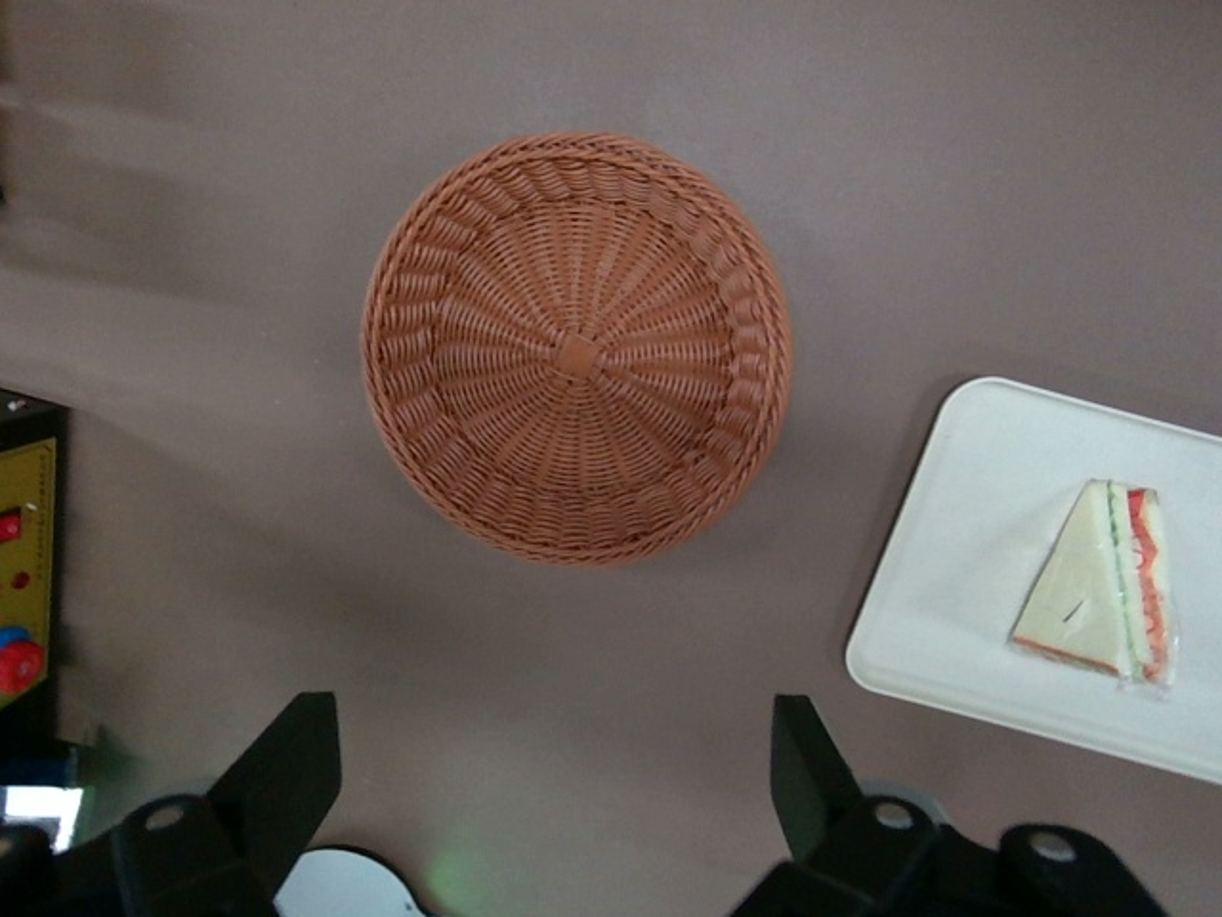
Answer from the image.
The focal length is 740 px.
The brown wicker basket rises 6 centimeters from the table.
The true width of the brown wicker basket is 29 centimeters.
